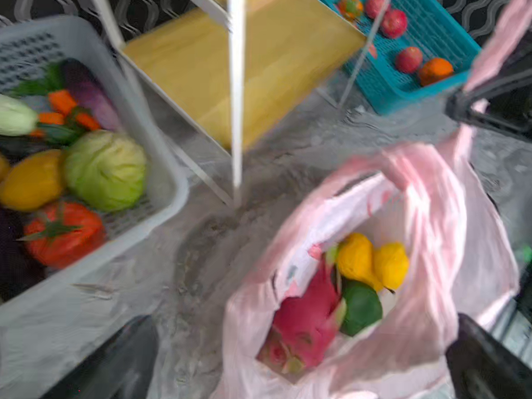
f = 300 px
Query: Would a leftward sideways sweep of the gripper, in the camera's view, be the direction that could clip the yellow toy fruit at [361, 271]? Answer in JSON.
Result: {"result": "no"}
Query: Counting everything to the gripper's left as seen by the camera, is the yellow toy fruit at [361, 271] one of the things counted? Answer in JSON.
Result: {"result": "no"}
